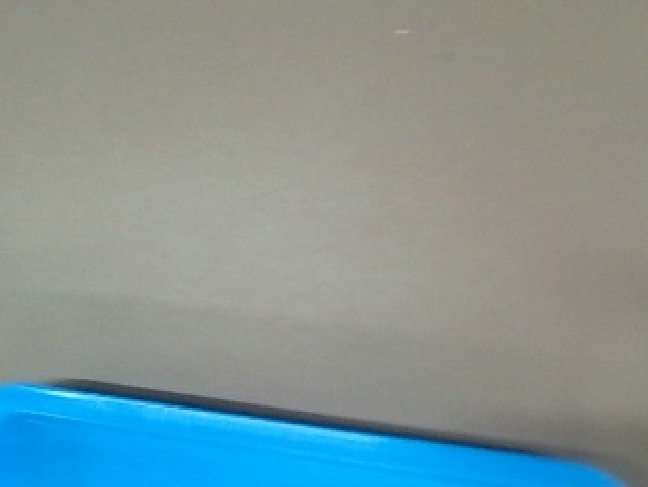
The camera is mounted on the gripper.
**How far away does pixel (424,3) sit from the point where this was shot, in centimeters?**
38.1 centimeters

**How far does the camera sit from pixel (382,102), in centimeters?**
38.4 centimeters

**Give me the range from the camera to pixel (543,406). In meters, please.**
0.359 meters

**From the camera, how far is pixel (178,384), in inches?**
15.9 inches

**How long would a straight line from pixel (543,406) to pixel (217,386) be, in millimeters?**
161 millimeters

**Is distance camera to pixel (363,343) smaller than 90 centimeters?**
Yes

